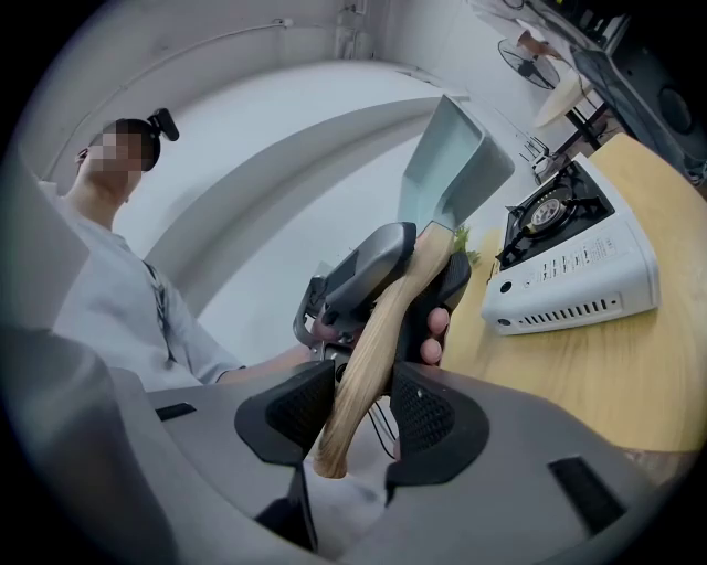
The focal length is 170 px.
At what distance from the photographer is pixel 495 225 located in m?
0.650

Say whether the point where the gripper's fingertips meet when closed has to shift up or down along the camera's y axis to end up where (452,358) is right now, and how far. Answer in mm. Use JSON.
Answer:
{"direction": "down", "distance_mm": 131}

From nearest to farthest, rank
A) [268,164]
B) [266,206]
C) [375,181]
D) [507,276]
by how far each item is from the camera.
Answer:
[507,276] → [268,164] → [266,206] → [375,181]

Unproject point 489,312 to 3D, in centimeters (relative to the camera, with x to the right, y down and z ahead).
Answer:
(20.8, 5.2, 22.2)

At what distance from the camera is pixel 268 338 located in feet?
1.290

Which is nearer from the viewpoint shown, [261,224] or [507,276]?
[507,276]

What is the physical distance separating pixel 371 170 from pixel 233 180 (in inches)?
20.06

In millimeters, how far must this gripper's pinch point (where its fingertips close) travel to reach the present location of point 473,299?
451

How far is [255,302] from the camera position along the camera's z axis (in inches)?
16.25

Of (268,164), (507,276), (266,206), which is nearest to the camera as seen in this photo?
(507,276)

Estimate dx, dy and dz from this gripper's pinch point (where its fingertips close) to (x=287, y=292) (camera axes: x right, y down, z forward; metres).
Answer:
(-0.184, -0.018, 0.326)

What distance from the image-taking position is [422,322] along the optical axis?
0.118 metres

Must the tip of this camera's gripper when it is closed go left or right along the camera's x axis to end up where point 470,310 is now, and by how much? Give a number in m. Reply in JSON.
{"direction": "right", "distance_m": 0.308}

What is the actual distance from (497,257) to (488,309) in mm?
102

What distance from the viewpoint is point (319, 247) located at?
19.07 inches

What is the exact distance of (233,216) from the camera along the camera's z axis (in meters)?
0.452

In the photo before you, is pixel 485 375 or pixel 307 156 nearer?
pixel 485 375

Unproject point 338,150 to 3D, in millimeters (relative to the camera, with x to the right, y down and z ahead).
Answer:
(-86, -570, 625)

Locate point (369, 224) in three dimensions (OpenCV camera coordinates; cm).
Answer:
(3.7, -18.3, 53.4)

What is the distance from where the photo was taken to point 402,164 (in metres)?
0.663

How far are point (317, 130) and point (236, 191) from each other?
0.346 m

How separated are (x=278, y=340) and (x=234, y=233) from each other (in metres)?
0.366

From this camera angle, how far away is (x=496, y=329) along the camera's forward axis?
233 millimetres

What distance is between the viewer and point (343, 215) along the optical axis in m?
0.529

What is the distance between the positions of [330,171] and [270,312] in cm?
55.6

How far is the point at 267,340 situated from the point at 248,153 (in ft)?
1.739
